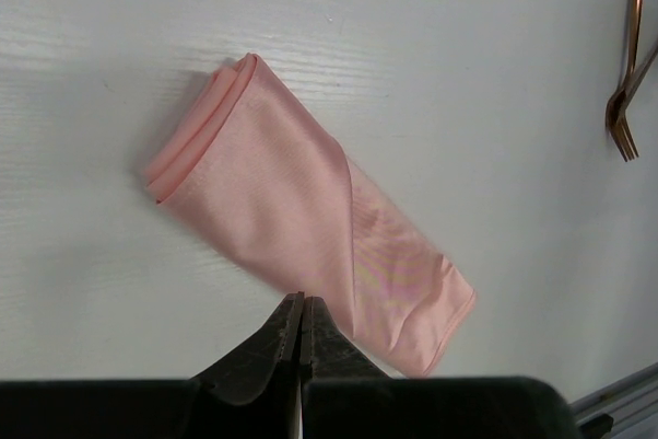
**Question:** State whether the cloth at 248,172 appears left or right of the gripper.
**Answer:** Left.

**Question:** how much to nudge the hand left or right for the fork at 615,123
Measure in centimetres.
**Answer:** Right: 27.2 centimeters.

**Question:** How much does the wrist need to advance for the fingertips to be even with the cloth, in centimetres?
**Answer:** 8.6 centimeters.

